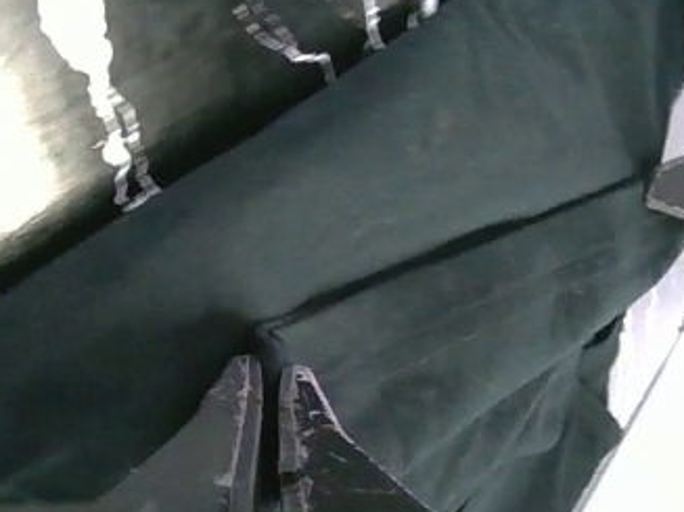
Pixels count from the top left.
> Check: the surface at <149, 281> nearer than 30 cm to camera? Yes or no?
Yes
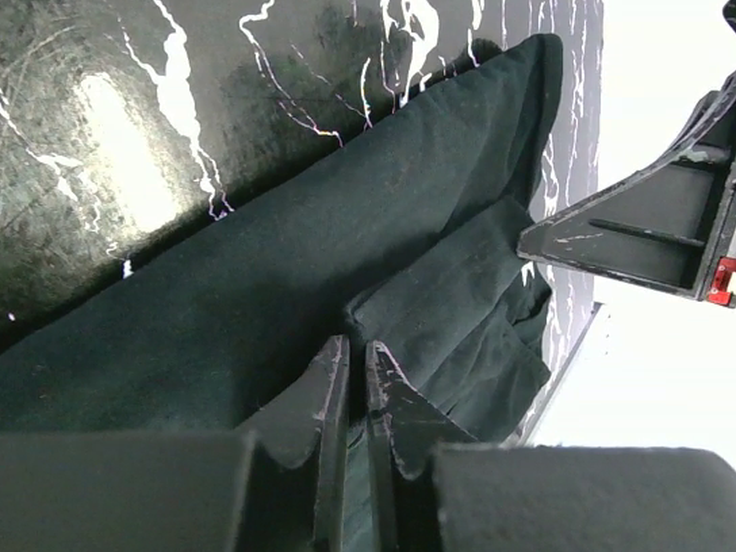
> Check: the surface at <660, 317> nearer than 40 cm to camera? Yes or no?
No
